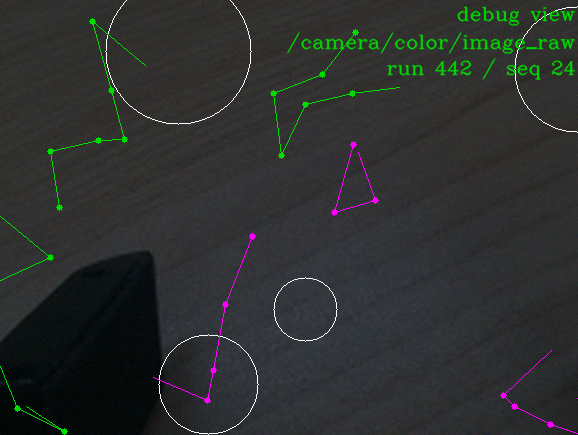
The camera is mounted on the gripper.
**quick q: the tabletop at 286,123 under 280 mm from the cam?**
Yes

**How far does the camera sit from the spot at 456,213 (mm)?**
120 mm

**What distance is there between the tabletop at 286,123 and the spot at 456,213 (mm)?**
38 mm

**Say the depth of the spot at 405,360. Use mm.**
106 mm

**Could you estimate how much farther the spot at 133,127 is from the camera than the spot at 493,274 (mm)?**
20 mm

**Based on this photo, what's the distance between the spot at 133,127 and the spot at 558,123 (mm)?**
84 mm

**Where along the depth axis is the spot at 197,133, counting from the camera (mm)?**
132 mm

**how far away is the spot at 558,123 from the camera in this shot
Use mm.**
130 mm

